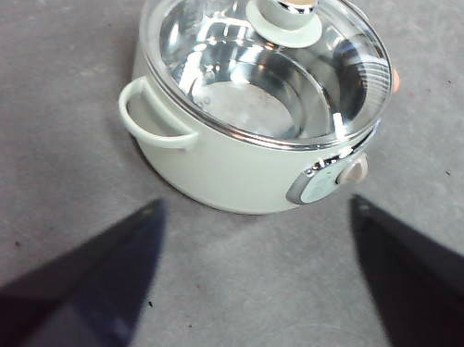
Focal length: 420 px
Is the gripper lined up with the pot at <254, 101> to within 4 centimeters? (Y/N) N
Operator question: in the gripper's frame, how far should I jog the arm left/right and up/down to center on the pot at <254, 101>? left by 0.4 centimeters / down by 7.9 centimeters
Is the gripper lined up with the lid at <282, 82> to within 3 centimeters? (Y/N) N
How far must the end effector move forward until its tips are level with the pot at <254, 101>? ~37.3 centimeters
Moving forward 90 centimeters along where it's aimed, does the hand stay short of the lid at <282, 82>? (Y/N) N
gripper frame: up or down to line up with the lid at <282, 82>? down
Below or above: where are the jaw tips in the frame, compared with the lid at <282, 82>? below
